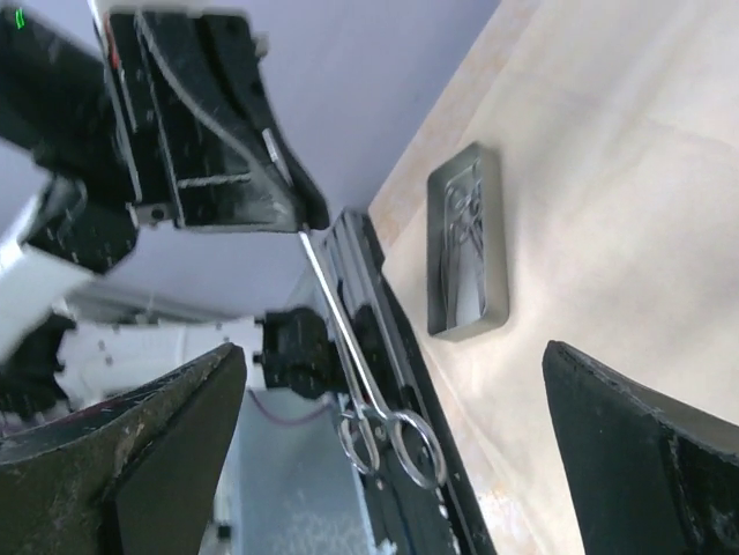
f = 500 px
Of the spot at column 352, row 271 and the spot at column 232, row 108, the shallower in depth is the spot at column 232, row 108.
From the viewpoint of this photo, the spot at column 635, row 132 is 38.1cm away.
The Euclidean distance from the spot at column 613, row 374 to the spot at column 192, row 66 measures 21.3cm.
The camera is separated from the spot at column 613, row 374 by 11.0cm.
